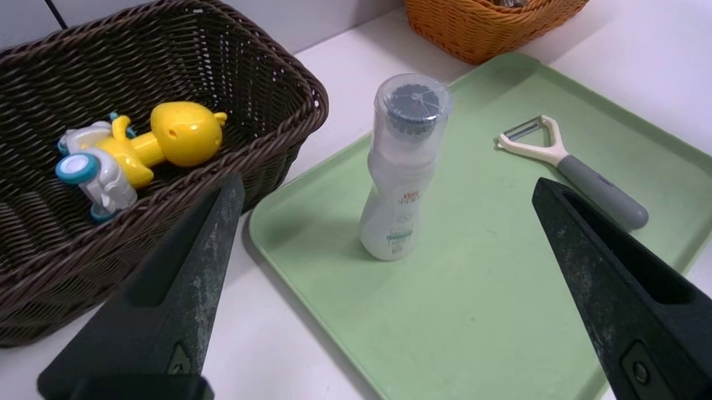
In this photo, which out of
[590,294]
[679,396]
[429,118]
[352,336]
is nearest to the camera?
[679,396]

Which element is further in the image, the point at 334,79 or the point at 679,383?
the point at 334,79

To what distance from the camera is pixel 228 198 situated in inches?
4.38

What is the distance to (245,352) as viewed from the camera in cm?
27.0

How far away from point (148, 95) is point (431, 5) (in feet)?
1.02

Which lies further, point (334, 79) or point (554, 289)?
point (334, 79)

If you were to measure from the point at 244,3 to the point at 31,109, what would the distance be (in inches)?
8.10

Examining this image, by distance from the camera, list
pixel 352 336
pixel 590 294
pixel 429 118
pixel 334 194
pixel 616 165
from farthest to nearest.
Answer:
pixel 616 165, pixel 334 194, pixel 352 336, pixel 429 118, pixel 590 294

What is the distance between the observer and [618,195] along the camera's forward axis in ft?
1.08

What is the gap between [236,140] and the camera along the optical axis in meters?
0.38

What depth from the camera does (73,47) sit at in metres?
0.30

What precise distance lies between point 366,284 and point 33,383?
23.0cm

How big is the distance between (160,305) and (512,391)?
254 mm

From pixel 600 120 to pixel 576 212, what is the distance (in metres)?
0.38

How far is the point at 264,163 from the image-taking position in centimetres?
25.6

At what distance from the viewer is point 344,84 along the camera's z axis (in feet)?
1.46

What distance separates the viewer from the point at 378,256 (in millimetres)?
308

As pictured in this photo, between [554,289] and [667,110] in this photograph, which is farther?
[667,110]

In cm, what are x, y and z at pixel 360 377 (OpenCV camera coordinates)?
(0.3, 11.8, 26.2)

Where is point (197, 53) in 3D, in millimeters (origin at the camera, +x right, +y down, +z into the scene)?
(-145, -134, 359)

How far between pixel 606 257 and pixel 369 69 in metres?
0.41

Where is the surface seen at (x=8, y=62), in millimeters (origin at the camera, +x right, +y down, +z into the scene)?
(-246, -97, 277)

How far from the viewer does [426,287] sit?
30.0cm
